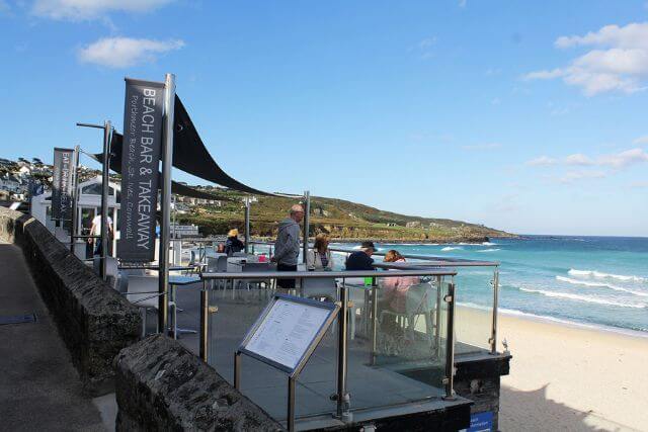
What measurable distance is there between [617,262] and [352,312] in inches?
3082

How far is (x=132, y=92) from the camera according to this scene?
5418 millimetres

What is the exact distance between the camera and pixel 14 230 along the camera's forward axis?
21531 mm

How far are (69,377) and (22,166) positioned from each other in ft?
271

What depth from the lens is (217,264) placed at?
10844 mm

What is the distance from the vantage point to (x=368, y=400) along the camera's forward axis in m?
4.32

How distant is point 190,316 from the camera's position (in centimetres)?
490

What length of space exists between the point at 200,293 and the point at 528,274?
51809 mm

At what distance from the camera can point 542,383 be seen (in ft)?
43.8

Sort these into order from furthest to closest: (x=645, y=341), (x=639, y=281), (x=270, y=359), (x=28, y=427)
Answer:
1. (x=639, y=281)
2. (x=645, y=341)
3. (x=28, y=427)
4. (x=270, y=359)

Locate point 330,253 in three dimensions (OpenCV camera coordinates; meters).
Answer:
(0.12, 0.69, 11.01)

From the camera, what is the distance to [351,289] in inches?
170

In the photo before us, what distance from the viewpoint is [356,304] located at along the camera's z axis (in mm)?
4426

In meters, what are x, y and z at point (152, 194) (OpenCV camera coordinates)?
(-1.59, -0.20, 5.52)

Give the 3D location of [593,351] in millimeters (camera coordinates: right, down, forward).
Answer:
(7976, 4010, 17641)

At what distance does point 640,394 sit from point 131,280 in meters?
11.3

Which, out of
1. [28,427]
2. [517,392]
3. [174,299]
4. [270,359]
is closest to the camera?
[270,359]

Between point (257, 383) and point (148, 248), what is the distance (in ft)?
6.82

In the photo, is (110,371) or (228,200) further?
(228,200)

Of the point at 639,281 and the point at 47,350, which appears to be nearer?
the point at 47,350

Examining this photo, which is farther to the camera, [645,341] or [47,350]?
[645,341]

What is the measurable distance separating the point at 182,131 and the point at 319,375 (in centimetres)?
390

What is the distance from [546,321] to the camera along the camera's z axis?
23859 mm
